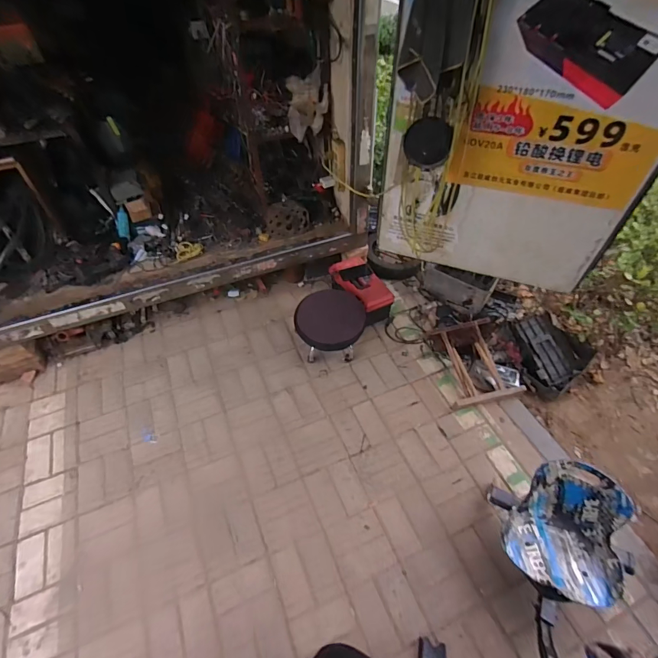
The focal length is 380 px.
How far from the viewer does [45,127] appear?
147.6 centimetres

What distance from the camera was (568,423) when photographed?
1.519 m

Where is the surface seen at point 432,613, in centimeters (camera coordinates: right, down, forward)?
(31.2, 86.2, 114.6)

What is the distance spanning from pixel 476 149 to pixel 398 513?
1.280 meters

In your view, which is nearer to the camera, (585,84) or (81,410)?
(585,84)

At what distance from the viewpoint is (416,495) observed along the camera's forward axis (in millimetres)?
1358

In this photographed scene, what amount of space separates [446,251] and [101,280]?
1485mm

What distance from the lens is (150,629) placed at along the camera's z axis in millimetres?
1136

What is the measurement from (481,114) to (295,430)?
1.293 m

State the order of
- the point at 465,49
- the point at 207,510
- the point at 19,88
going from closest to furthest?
the point at 465,49 < the point at 207,510 < the point at 19,88

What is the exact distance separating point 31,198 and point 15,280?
0.356m

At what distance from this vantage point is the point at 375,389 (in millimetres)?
1634

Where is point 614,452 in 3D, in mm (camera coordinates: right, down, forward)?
(1090, 470, 1443)

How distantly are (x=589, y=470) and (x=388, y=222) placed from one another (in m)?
1.130

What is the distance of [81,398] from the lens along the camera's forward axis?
5.328ft

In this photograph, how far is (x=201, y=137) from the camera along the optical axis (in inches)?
85.03

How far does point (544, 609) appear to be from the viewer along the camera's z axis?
1.020m

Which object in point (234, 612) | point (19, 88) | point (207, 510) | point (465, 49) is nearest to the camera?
point (465, 49)

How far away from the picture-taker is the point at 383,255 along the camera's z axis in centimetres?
217.3

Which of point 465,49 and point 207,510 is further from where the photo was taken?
point 207,510

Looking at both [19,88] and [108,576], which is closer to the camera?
[108,576]

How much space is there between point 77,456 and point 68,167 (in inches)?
46.07

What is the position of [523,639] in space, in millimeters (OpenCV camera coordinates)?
(564, 902, 1096)
